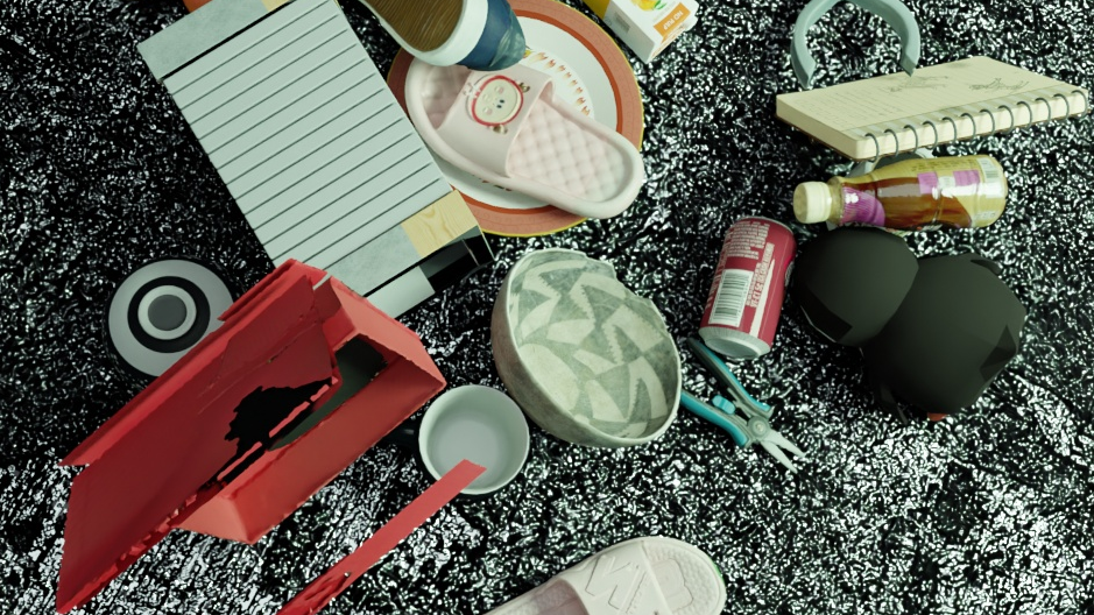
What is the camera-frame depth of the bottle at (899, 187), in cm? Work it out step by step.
Opposite edges: (793, 195), (1007, 191)
Real span across the line of sight ≈ 17.4 cm
Span in the image = √((1007 − 793)² + (195 − 191)²) = 214 px
Focal length ≈ 1070 px
Depth = focal length × real span ÷ span in the image = 1070 × 17.4 ÷ 214 = 87.0 cm
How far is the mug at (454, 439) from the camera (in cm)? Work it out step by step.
Opposite edges: (430, 403), (515, 476)
Real span across the line of sight ≈ 9.0 cm
Span in the image = √((515 − 430)² + (476 − 403)²) = 112 px
Depth = focal length × real span ÷ span in the image = 1070 × 9.0 ÷ 112 = 86.0 cm
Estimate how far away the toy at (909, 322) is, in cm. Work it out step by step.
Opposite edges: (821, 234), (976, 400)
Real span across the line of sight ≈ 19.2 cm
Span in the image = √((976 − 821)² + (400 − 234)²) = 227 px
Depth = focal length × real span ÷ span in the image = 1070 × 19.2 ÷ 227 = 90.5 cm
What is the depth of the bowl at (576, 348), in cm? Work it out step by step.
Opposite edges: (584, 254), (584, 445)
Real span across the line of sight ≈ 15.7 cm
Span in the image = 445 − 254 = 191 px
Depth = focal length × real span ÷ span in the image = 1070 × 15.7 ÷ 191 = 88.0 cm
